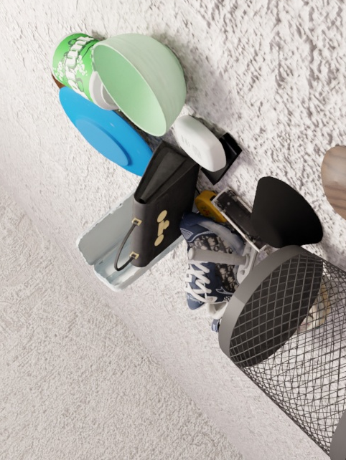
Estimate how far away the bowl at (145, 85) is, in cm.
90.3
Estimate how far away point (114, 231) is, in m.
1.22
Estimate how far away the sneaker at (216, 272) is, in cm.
115.8
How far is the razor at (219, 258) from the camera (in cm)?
107.5
